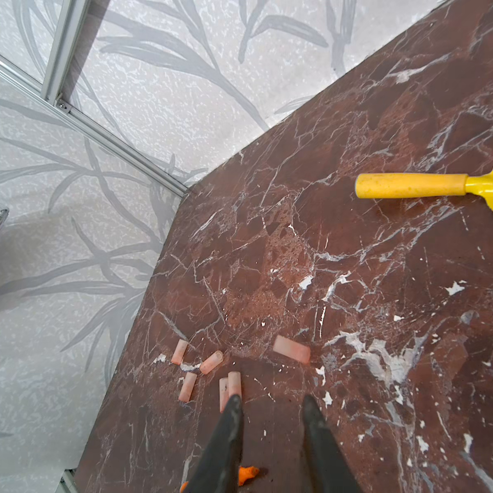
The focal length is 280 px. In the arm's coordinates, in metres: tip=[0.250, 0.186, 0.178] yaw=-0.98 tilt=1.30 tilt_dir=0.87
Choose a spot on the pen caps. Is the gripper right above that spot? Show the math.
Pen caps: pixel (210, 362)
Where the gripper would land: (442, 453)
Offset right in the picture: about -0.256 m
Offset up in the picture: about 0.120 m
Picture right, in the arm's axes = (cos(yaw), sin(yaw)) = (cos(-0.98), sin(-0.98)) = (0.557, -0.830)
Picture up, in the arm's axes = (-sin(yaw), cos(yaw)) = (0.830, 0.557)
Move = offset right * picture right + offset up * picture up = -0.256 * (0.557, -0.830) + 0.120 * (0.830, 0.557) = (-0.043, 0.279) m
Goal = tip + move = (0.250, 0.186) + (-0.043, 0.279) = (0.207, 0.465) m
Distance to move = sqrt((-0.043)^2 + 0.279^2) = 0.282 m
Lined up (within 0.02 m)? 0.282 >= 0.02, so no
